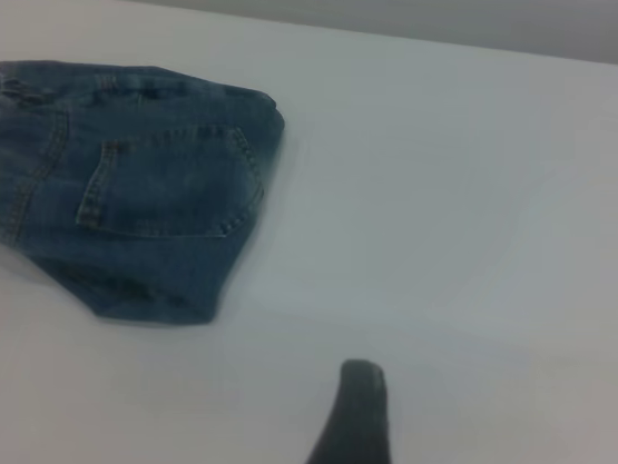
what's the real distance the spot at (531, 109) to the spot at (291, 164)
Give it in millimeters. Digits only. 253
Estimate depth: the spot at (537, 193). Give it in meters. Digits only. 0.609
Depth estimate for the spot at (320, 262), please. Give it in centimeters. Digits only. 55.2
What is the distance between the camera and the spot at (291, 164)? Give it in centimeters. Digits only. 62.2
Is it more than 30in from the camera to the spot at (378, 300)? No
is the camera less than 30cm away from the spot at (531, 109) No
